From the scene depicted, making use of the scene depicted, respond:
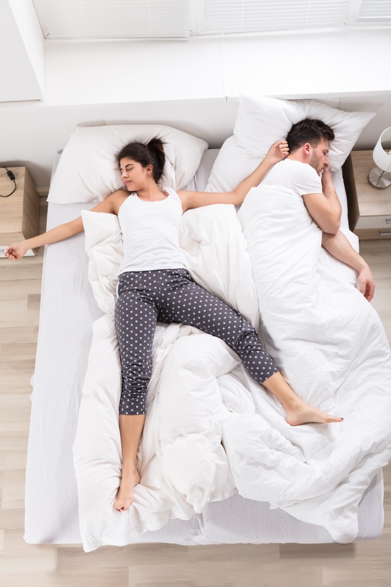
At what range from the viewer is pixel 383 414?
4.97 ft

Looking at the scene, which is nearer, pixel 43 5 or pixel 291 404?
pixel 291 404

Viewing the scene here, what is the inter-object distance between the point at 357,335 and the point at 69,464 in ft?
3.62

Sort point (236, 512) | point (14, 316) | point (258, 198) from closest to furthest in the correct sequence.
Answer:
point (236, 512)
point (258, 198)
point (14, 316)

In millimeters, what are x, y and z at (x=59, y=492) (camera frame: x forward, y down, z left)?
(1549, 678, 462)

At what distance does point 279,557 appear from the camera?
5.75 feet

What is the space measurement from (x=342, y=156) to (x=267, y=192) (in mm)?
466

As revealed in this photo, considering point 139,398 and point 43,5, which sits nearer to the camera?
point 139,398

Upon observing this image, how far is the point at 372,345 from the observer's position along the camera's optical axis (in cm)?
163

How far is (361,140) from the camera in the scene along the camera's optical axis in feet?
7.16

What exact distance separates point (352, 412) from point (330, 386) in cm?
12

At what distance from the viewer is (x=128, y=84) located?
1929 mm

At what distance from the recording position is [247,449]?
1395mm

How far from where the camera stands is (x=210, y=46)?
79.8 inches

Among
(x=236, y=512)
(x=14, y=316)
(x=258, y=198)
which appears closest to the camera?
(x=236, y=512)

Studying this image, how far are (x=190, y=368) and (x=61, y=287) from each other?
693 millimetres

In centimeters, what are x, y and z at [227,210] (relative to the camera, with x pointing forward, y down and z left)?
(183, -33, -13)

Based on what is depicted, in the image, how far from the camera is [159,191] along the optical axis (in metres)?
1.93

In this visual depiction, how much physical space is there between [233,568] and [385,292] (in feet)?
4.46

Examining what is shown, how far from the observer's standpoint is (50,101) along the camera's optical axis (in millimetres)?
1901

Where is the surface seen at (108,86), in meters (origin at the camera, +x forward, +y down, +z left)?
(1.93, -0.88, 0.37)

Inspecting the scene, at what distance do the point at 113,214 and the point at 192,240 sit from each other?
35 centimetres
